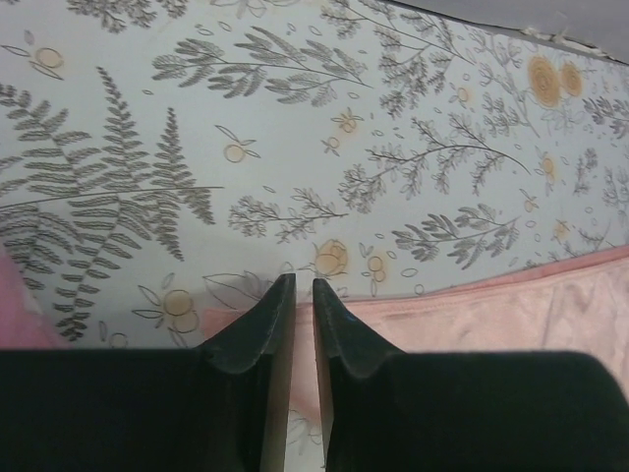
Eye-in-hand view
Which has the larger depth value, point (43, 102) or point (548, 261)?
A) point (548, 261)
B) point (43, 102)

A

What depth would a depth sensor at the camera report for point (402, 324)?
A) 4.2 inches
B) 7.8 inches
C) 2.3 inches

B

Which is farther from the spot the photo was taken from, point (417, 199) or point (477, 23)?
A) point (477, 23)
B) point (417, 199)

A

